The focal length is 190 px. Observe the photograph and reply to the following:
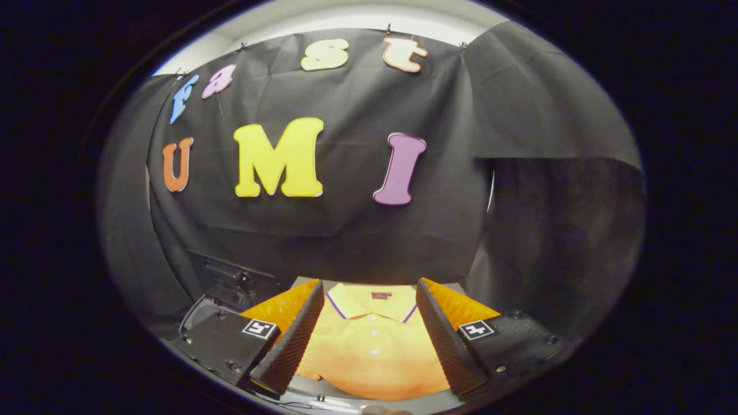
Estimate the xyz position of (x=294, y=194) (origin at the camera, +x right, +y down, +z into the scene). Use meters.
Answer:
(-0.278, -0.059, 0.608)

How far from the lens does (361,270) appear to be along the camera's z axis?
720mm

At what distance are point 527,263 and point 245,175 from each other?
1061 mm

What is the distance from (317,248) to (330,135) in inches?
18.69

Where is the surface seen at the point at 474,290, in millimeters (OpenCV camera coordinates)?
(439, 406, 649)

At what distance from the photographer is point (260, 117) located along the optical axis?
1.662 ft

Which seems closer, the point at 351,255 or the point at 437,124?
the point at 437,124

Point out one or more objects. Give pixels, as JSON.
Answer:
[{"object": "pale wall", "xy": [358, 16]}]

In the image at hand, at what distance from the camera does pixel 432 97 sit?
1.768 ft

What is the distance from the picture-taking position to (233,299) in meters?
0.36

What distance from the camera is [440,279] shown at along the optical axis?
0.71 m

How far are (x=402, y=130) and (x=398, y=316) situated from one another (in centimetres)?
60.6

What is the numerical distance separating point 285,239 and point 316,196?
0.24 meters

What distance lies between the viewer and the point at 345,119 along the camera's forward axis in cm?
54.9

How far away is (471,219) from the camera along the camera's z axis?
25.25 inches

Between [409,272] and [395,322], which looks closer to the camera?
[395,322]

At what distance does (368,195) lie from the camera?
63.8cm

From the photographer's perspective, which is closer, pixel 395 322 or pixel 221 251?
pixel 395 322
